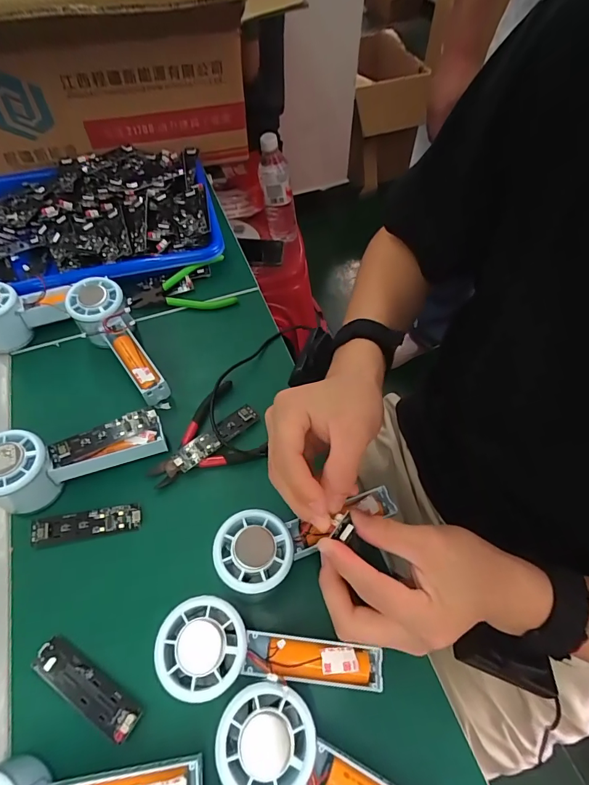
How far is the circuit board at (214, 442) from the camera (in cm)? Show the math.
Opposite edges: (166, 472), (256, 411)
Actual size ≈ 10.6 cm
Size in pixels = √((256 − 166)² + (472 − 411)²) = 109 px
Focal length ≈ 400 px
Distance from the camera = focal length × actual size ÷ size in pixels = 400 × 10.6 ÷ 109 = 38.9 cm
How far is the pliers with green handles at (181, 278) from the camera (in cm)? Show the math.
Opposite edges: (129, 302), (237, 299)
Actual size ≈ 13.3 cm
Size in pixels = √((237 − 129)² + (302 − 299)²) = 108 px
Distance from the camera = focal length × actual size ÷ size in pixels = 400 × 13.3 ÷ 108 = 49.3 cm
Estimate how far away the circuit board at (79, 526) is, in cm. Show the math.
Opposite edges: (30, 535), (142, 516)
Actual size ≈ 9.9 cm
Size in pixels = √((142 − 30)² + (535 − 516)²) = 114 px
Distance from the camera = focal length × actual size ÷ size in pixels = 400 × 9.9 ÷ 114 = 34.7 cm
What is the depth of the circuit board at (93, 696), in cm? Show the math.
Opposite edges: (41, 646), (134, 728)
Actual size ≈ 9.0 cm
Size in pixels = √((134 − 41)² + (728 − 646)²) = 124 px
Distance from the camera = focal length × actual size ÷ size in pixels = 400 × 9.0 ÷ 124 = 29.0 cm
